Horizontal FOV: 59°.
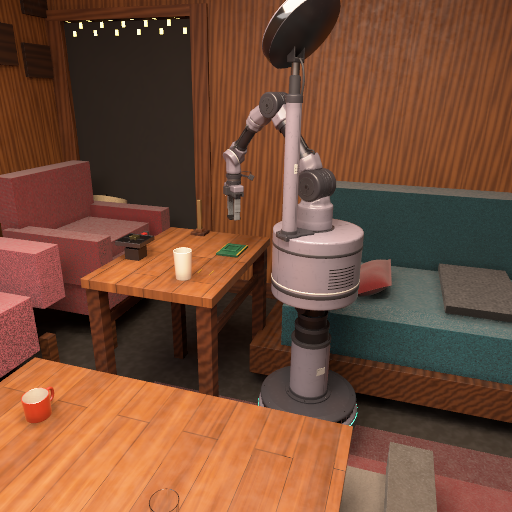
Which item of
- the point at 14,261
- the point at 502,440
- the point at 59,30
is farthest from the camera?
the point at 59,30

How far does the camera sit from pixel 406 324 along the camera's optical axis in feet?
6.702

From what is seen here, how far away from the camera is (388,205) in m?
2.611

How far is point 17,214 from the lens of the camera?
263.1 cm

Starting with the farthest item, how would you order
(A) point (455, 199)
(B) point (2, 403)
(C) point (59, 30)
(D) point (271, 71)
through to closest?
(C) point (59, 30) → (D) point (271, 71) → (A) point (455, 199) → (B) point (2, 403)

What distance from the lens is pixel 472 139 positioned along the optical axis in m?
2.681

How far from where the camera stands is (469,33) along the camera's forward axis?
8.253ft

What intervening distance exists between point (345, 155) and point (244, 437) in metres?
2.041

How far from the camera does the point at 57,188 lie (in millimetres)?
2916

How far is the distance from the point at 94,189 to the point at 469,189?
274.8 cm

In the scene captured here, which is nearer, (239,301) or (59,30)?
(239,301)

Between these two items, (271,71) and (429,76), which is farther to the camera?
(271,71)

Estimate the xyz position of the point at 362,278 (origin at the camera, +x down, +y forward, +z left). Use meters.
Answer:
(0.114, 2.285, -0.539)

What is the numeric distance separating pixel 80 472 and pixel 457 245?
2.191 meters

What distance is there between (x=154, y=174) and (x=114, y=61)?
0.831m

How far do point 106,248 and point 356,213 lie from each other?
145.9 centimetres

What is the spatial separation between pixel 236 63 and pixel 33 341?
81.54 inches

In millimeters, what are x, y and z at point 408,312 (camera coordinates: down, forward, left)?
(269, 2150, -725)

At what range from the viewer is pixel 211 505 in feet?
3.890

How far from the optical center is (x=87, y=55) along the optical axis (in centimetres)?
327.2

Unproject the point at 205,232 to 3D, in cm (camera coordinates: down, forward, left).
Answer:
(-12.1, 232.1, 25.9)

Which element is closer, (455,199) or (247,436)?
(247,436)

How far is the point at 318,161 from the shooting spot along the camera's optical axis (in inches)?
64.87
